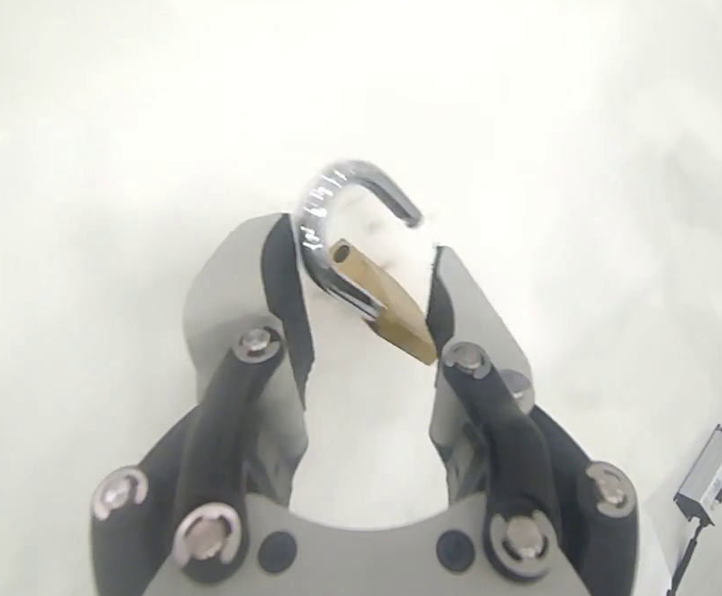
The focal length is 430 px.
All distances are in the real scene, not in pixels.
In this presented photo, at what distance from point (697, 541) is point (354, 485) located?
169.5 cm

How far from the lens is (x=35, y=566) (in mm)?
151

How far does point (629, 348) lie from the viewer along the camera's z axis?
24.8 centimetres

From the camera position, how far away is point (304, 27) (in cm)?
16.0

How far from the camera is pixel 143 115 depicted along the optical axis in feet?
0.477

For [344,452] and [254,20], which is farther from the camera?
[344,452]

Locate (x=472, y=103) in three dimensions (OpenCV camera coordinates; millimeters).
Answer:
(52, -91, 190)

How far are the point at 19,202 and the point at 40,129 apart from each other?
0.082 feet

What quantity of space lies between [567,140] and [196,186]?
0.183 metres

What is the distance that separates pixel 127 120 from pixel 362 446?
0.514 feet

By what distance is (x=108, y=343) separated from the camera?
15.1 centimetres

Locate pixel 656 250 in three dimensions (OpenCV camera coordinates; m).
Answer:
(0.180, -0.028, 0.248)

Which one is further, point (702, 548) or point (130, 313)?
point (702, 548)

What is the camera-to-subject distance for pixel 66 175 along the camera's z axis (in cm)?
14.0

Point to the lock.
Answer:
[396, 318]

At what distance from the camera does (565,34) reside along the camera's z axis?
0.674 ft

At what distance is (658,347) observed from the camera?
259 mm

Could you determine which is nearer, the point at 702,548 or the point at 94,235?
the point at 94,235
